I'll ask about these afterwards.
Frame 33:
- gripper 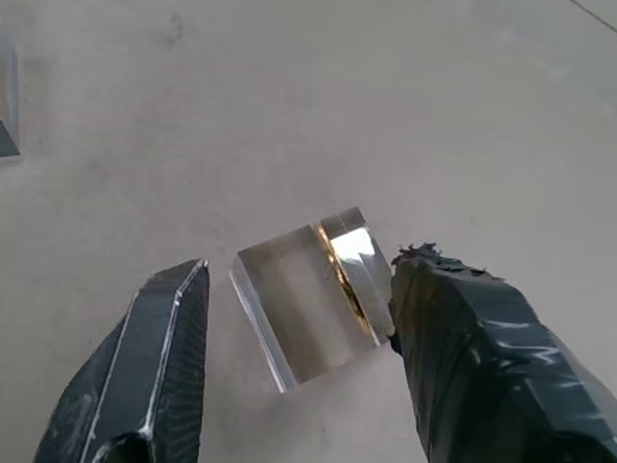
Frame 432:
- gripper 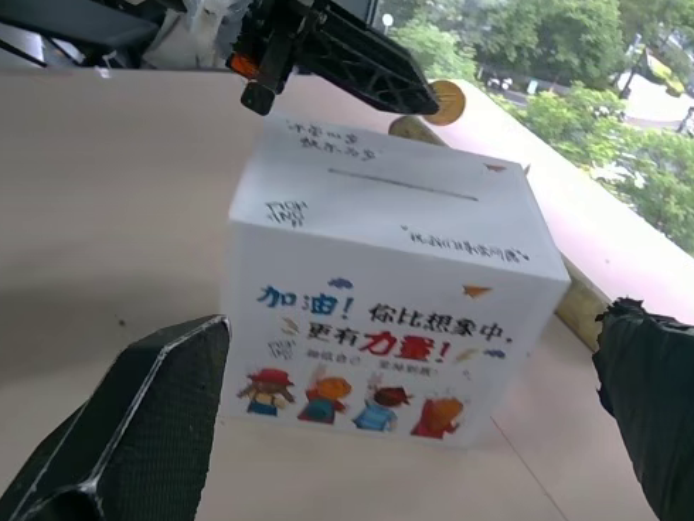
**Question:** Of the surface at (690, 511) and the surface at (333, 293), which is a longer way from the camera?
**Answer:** The surface at (333, 293).

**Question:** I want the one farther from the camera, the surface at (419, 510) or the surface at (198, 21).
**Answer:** The surface at (419, 510).

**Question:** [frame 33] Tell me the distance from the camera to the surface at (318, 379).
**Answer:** 13.0 cm.

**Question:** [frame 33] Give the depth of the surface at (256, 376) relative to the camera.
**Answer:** 12.7 cm.

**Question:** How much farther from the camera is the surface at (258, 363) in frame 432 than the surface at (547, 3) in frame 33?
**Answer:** 11.2 cm.

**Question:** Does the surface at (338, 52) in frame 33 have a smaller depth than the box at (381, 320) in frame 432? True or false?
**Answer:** True.

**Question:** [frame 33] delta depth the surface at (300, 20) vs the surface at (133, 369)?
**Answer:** 11.1 cm.

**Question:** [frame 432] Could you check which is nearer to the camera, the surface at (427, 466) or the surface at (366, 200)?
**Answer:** The surface at (366, 200).

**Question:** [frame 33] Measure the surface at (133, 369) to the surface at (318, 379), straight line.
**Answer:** 7.1 cm.

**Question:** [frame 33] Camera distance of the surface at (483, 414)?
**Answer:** 6.9 cm.

